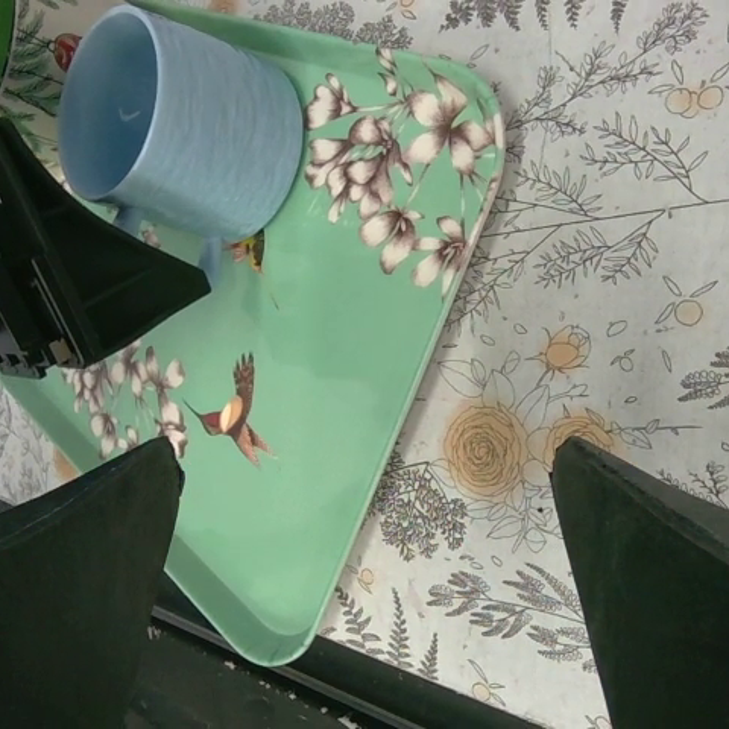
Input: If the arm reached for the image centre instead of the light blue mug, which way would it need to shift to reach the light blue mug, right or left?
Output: Left.
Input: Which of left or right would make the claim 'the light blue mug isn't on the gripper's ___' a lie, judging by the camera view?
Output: Left.
